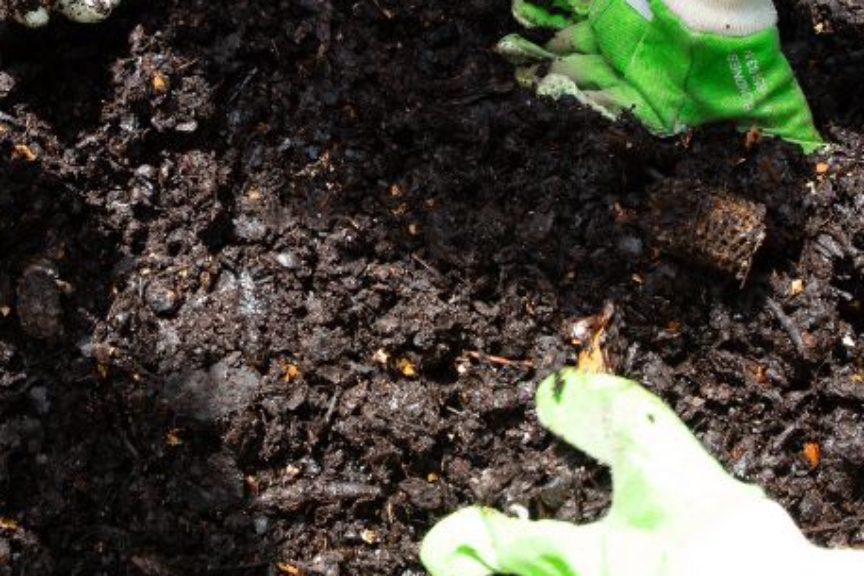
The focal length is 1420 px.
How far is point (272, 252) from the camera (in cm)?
74.5
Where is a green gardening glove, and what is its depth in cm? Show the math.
Position in the image: (672, 27)
Edges: (502, 53), (774, 12)
Size in pixels = √((774 − 502)² + (53 − 12)²) = 275 px
Actual size ≈ 14.9 cm
Depth = focal length × actual size ÷ size in pixels = 1420 × 14.9 ÷ 275 = 76.9 cm
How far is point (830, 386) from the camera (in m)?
0.705
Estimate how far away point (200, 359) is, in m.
0.719
